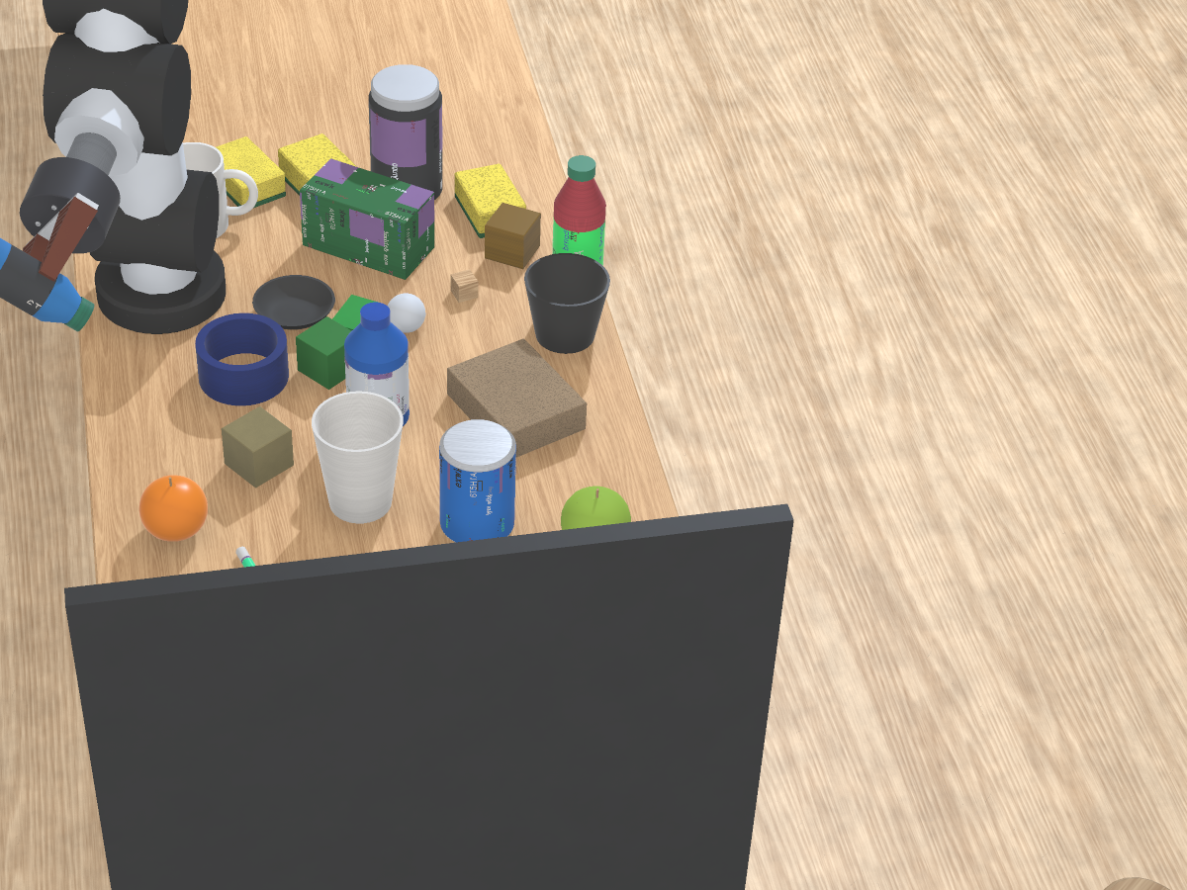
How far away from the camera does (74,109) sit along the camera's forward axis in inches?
87.24

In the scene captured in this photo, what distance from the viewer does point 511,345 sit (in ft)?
8.14

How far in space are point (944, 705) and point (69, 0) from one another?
1.48 metres

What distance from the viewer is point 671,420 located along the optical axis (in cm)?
346.8

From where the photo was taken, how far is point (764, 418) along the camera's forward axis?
3.48 meters

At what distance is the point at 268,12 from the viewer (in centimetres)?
301.8

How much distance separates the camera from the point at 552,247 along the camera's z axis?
2.57 metres

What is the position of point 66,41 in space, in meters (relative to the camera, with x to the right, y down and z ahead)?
(-0.505, -0.387, 2.249)

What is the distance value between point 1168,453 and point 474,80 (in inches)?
48.16

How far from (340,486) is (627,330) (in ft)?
4.53

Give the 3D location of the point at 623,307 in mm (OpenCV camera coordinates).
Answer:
(47, -215, 3662)

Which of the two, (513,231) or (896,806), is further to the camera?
(896,806)

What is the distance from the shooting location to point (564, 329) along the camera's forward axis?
2.50m

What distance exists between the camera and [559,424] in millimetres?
2415

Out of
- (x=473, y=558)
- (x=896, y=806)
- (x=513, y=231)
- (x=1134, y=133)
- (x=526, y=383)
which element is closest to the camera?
(x=473, y=558)

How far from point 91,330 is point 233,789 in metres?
0.69

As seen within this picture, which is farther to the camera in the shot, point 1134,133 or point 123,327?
point 1134,133

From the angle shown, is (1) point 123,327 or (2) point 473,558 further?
(1) point 123,327

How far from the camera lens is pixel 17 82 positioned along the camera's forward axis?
405.7 centimetres

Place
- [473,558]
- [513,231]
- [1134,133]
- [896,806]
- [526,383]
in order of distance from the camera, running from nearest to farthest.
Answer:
[473,558], [526,383], [513,231], [896,806], [1134,133]

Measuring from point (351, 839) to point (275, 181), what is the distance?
0.89 meters

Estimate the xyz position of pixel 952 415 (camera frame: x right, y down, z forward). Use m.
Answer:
(0.535, -0.044, 3.500)

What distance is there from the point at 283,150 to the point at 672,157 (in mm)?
1341
